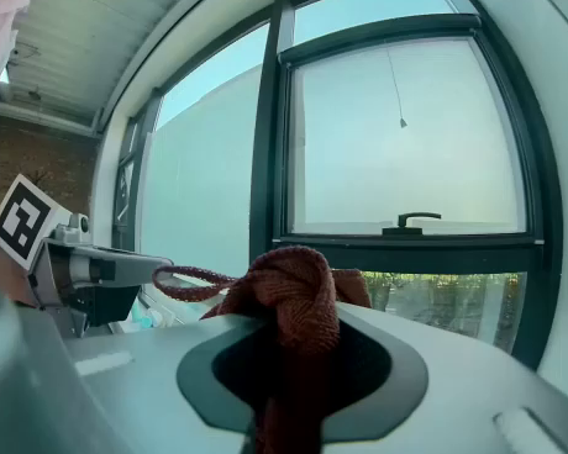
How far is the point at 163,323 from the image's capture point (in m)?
1.201

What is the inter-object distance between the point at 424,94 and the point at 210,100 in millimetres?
1233

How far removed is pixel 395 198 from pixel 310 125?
43.7 cm

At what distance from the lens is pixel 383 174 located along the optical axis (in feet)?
1.770

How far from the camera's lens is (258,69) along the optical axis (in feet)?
2.750

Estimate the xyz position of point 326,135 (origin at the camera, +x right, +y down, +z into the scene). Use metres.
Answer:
(0.158, -0.350, 0.645)

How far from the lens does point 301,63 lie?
622mm

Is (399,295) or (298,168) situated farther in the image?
(298,168)

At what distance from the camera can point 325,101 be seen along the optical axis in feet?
2.108

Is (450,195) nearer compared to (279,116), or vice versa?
(450,195)

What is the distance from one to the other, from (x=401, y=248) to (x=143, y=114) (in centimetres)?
267.8

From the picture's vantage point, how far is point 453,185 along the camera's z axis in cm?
42.1

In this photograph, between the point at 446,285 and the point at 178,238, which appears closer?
the point at 446,285

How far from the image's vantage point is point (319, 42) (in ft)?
1.766

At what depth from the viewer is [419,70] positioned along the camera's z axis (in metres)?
0.437

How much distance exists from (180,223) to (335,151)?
1080mm

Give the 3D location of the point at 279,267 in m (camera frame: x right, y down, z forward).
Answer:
(-0.002, 0.018, 0.085)
